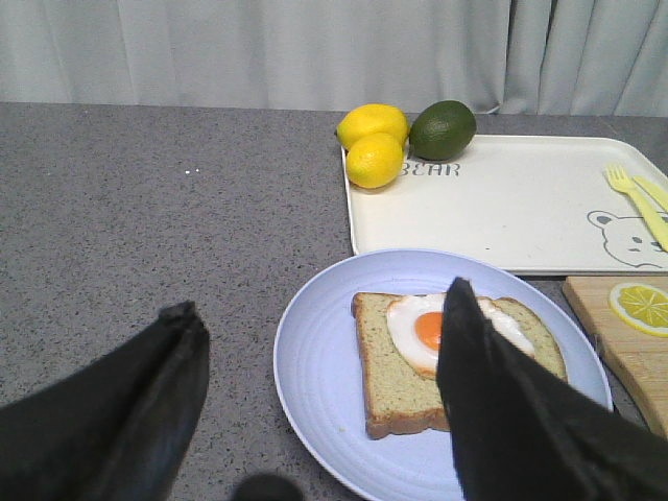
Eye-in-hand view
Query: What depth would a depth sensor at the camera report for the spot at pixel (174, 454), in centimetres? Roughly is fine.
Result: 9 centimetres.
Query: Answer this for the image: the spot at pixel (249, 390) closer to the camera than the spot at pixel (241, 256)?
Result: Yes.
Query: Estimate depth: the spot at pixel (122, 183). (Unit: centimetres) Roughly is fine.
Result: 56 centimetres.
